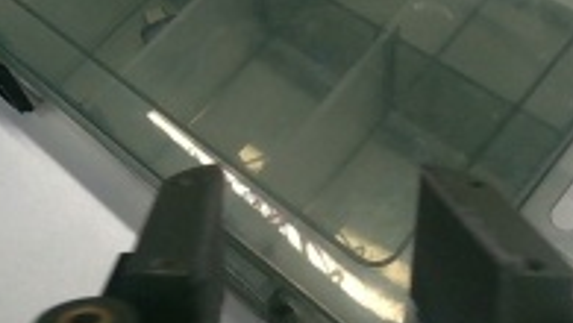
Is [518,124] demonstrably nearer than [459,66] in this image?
Yes

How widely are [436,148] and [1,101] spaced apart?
149 millimetres

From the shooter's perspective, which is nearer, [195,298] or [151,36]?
[195,298]

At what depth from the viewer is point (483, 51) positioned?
20.2 cm

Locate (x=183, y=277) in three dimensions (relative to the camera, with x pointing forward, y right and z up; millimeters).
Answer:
(71, -12, -13)

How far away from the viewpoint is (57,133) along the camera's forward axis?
21.3 cm

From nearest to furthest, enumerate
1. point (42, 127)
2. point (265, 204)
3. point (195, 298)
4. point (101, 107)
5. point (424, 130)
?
point (195, 298), point (265, 204), point (101, 107), point (424, 130), point (42, 127)

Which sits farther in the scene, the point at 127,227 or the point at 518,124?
the point at 127,227

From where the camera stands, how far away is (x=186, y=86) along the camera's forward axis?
0.19 m

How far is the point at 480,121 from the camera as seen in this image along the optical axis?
0.16 metres

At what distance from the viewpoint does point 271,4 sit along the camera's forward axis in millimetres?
196

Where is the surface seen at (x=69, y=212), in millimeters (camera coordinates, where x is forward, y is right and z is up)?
(200, -69, -16)

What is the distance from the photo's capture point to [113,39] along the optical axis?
22.5 cm

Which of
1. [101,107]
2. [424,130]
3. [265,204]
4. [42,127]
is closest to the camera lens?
[265,204]

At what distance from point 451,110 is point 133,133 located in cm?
8.3

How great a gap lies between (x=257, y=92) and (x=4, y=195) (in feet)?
0.29

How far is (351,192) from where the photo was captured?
18.9 centimetres

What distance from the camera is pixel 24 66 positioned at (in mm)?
175

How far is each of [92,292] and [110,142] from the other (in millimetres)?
52

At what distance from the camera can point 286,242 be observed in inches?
5.44

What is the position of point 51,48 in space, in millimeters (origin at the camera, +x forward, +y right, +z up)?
(171, -63, 30)

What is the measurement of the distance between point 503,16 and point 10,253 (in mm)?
173

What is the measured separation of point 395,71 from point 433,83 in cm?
1.3
